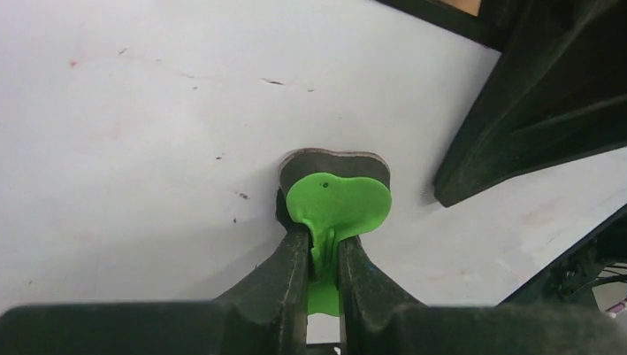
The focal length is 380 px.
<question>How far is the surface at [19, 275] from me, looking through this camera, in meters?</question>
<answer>Around 0.144 meters.</answer>
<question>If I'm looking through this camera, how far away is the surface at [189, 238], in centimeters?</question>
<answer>Somewhere near 14.7 centimeters.</answer>
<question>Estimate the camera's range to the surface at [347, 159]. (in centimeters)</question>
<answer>Looks like 12.2 centimeters.</answer>
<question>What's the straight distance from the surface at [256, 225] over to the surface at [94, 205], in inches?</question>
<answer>About 2.2 inches apart.</answer>
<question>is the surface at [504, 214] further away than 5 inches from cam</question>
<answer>Yes</answer>
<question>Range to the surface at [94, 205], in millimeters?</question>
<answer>128 millimeters or so.</answer>
